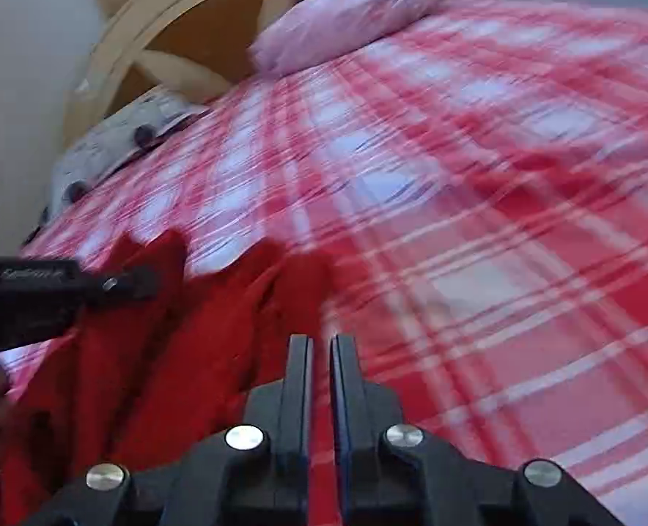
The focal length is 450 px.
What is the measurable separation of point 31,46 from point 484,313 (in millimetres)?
2102

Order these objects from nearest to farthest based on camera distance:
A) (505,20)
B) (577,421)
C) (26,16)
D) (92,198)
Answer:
(577,421), (505,20), (92,198), (26,16)

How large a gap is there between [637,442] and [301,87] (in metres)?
0.969

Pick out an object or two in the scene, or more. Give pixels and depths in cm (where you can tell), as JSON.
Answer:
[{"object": "bedspread", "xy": [603, 240], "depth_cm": 22.2}, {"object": "arched headboard", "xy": [193, 20], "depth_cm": 147.6}, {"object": "sweater", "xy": [193, 343]}]

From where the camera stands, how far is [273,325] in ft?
0.856

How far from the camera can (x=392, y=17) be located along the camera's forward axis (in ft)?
3.653

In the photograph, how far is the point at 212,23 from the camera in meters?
1.490

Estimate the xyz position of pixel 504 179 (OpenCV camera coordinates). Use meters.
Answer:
(0.137, -0.061, 0.317)

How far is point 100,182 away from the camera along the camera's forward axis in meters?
1.265

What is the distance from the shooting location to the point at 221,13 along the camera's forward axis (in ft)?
4.829

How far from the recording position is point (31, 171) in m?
1.782

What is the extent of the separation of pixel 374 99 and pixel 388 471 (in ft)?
2.093

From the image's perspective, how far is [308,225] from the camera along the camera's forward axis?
15.60 inches

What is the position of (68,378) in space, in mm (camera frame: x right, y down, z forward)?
(-150, 71, 230)

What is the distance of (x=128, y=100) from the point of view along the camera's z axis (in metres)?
1.622

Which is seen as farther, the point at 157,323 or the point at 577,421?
the point at 157,323

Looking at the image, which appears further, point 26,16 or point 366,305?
point 26,16

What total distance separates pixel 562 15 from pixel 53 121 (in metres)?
1.960
